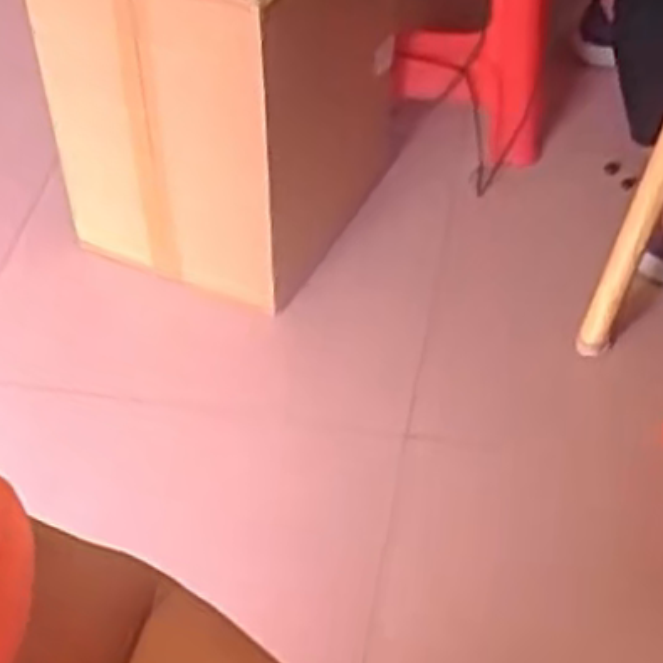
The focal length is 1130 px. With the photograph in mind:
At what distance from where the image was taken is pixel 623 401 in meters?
1.386

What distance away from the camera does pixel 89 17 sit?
1325 mm

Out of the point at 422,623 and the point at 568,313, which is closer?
the point at 422,623

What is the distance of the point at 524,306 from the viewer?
1.548m

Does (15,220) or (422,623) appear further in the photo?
(15,220)

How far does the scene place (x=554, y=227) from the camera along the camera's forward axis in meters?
1.689

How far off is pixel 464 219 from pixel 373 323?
213mm

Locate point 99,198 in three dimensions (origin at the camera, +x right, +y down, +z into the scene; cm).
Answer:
(-32.1, -18.2, 156.6)

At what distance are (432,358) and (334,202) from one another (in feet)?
1.215

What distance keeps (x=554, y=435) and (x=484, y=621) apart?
0.246 m

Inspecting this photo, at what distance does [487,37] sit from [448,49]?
64 mm

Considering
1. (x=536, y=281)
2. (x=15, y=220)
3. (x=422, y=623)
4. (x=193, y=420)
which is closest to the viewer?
(x=422, y=623)

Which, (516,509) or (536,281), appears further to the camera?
(536,281)

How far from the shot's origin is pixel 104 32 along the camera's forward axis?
1319 millimetres

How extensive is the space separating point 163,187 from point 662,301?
0.668 m

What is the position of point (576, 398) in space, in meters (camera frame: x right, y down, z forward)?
(0.304, 0.084, 1.409)

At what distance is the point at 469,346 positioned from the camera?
4.923 feet

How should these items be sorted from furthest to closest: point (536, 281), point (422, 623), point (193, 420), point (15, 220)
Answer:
point (15, 220)
point (536, 281)
point (193, 420)
point (422, 623)

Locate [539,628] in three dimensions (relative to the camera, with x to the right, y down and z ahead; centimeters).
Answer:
(23.8, 34.0, 127.6)

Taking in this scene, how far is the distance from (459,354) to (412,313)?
0.459ft

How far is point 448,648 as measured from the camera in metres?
1.289

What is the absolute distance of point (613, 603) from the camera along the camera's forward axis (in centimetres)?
126.4

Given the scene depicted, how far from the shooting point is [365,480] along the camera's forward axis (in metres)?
1.414
